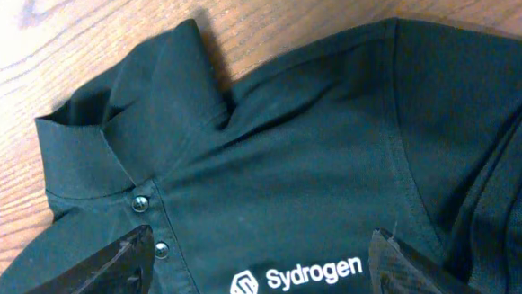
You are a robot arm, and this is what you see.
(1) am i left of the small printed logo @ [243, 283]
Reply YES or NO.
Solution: NO
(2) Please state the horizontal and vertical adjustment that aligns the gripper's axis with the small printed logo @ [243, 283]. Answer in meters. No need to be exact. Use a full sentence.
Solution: Aligning the claw with the small printed logo @ [243, 283] in the gripper's own frame takes 0.01 m to the left and 0.10 m down.
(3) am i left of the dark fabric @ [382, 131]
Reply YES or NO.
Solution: YES
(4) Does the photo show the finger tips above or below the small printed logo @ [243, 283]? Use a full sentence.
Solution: In the photo, the finger tips are above the small printed logo @ [243, 283].
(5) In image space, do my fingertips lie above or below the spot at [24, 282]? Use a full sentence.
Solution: The fingertips appear above the spot at [24, 282] in the photo.
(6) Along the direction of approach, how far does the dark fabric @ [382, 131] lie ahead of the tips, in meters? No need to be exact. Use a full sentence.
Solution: The fingertips would draw even with the dark fabric @ [382, 131] after a forward move of 0.08 m.
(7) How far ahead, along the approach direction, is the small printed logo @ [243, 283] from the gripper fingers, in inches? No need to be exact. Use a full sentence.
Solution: Measured along the approach axis, the fingertips are short of the small printed logo @ [243, 283] by 3 in.
